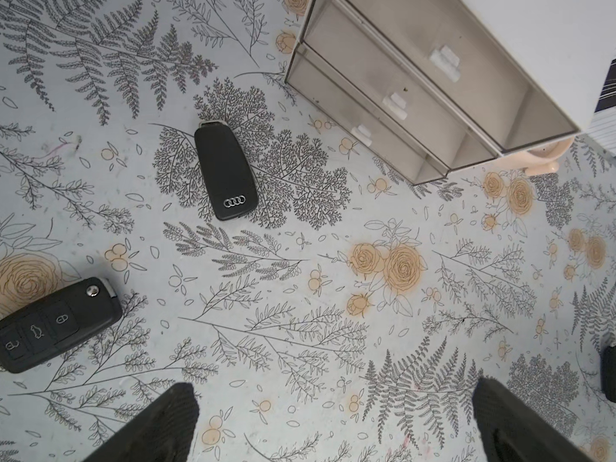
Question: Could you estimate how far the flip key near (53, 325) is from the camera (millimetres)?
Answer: about 177 mm

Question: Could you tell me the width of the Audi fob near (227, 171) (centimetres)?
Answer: about 3.4 cm

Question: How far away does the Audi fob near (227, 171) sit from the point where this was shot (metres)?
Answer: about 0.209 m

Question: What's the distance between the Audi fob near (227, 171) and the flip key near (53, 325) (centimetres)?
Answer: about 13.8 cm

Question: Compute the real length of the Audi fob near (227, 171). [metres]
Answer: about 0.068 m

